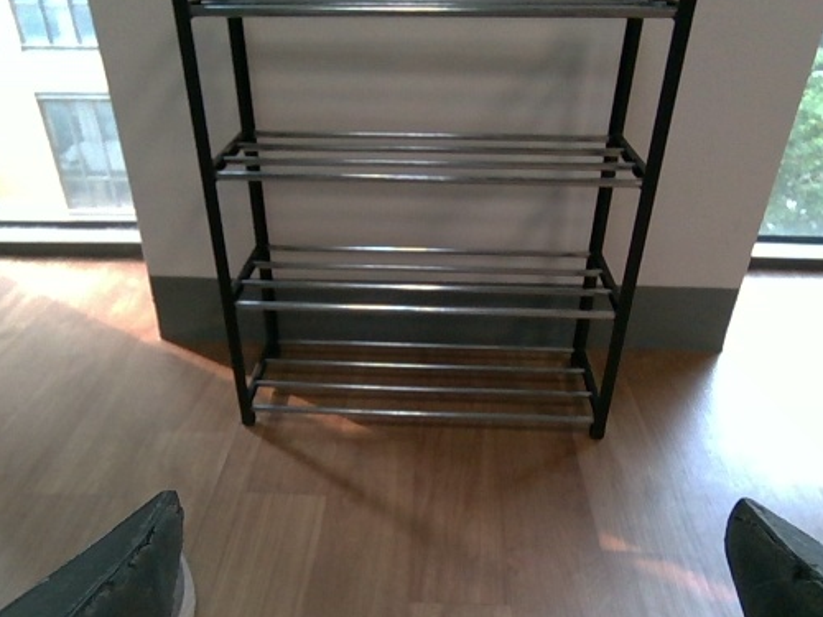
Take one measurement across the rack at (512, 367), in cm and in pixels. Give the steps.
Physical size: about 49.7 cm
Opposite edges: (204, 201), (652, 201)
Size in pixels = 652 - 204 = 448 px
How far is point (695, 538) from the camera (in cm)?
75.1
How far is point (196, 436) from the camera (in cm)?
89.9
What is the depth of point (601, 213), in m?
0.98
